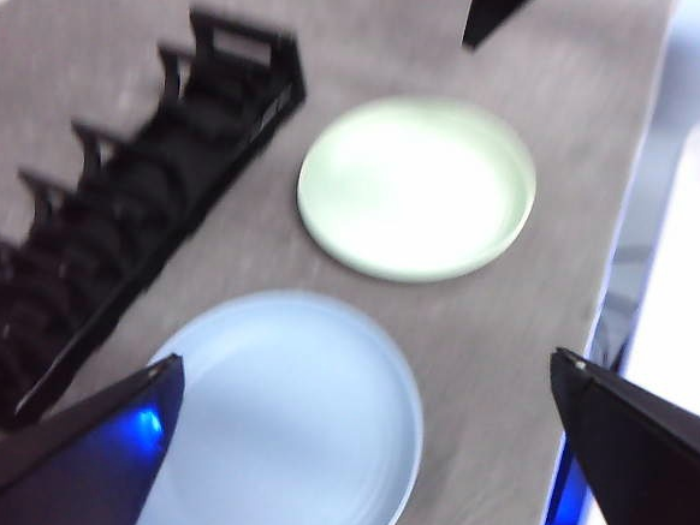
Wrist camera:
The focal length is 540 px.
The image puts the spot at pixel (172, 257) at a depth of 0.473 m.
The image puts the spot at pixel (0, 401) at a depth of 0.387 m.
Between the spot at pixel (28, 493) and the spot at pixel (562, 224), the one closer to the camera is the spot at pixel (28, 493).
A straight line from the spot at pixel (0, 401) to the spot at pixel (361, 171) would be 0.332 m long.
The z-distance from the camera to the spot at pixel (361, 171) is 0.506 m.
The spot at pixel (479, 142) sits 0.512 m from the camera.
The camera sees the spot at pixel (338, 135) at a depth of 0.513 m.
